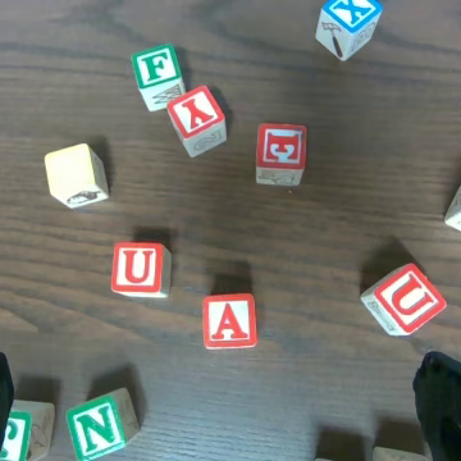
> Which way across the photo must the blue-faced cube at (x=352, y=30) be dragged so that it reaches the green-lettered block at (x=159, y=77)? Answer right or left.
Left
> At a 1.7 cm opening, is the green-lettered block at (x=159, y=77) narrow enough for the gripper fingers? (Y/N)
N
